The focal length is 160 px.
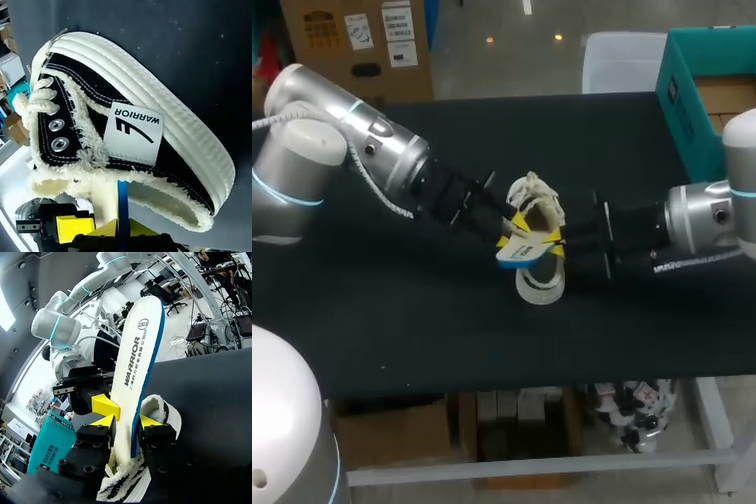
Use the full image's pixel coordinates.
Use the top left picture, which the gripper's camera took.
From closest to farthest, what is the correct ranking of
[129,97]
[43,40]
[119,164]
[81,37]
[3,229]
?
[119,164] < [129,97] < [81,37] < [43,40] < [3,229]

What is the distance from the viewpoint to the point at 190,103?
110mm

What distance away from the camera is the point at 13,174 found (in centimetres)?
270.9

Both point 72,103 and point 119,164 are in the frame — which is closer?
point 119,164

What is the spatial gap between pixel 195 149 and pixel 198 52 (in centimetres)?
6.2

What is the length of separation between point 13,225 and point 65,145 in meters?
3.576

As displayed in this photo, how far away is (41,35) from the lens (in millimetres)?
208

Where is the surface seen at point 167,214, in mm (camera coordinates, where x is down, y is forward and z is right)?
(75, 119, 38)

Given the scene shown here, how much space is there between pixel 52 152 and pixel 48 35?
0.209 meters

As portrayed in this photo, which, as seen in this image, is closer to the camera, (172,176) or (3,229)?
(172,176)

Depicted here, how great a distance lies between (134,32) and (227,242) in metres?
0.277

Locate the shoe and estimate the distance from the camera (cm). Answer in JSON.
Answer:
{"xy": [170, 155], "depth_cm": 9.2}

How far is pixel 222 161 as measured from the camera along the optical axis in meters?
0.095

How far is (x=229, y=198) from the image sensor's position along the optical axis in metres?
0.120

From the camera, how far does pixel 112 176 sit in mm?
80

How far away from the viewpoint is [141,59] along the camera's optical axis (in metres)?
0.120

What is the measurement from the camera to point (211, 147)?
96 millimetres

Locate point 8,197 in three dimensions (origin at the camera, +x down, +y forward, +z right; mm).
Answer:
(1370, 2423, -2529)
